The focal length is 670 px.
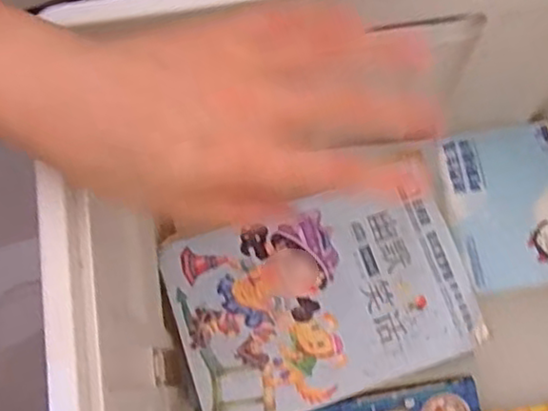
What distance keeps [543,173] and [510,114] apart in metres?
0.053

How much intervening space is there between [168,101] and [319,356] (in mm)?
253

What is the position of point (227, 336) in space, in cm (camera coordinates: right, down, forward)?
(-3.3, 9.3, 47.5)

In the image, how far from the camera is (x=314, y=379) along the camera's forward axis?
461mm

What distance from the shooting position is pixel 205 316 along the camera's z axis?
0.481 m

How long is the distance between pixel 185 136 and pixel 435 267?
26.0 centimetres

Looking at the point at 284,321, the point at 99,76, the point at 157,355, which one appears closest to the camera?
the point at 99,76

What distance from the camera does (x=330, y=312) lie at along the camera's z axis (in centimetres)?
47.6

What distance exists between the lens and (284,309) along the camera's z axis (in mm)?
479

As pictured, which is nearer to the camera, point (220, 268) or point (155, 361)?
point (155, 361)

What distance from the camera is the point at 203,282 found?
1.601ft

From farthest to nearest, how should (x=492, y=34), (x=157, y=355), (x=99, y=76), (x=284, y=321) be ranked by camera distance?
(x=284, y=321) → (x=157, y=355) → (x=492, y=34) → (x=99, y=76)

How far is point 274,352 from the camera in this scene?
1.542 ft

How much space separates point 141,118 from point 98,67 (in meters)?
0.029

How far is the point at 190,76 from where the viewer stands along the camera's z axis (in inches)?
11.01

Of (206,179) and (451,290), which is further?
(451,290)

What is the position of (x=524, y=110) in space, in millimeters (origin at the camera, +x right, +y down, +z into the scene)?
(194, -73, 514)

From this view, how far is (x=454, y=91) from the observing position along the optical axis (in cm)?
45.4

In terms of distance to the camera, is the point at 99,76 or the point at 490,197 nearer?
the point at 99,76

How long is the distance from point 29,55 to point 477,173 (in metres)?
0.360

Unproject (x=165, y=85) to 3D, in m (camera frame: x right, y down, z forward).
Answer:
(-0.044, -0.049, 0.276)

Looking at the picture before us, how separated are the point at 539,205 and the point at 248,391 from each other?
262 millimetres

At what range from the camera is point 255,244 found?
49.0 cm
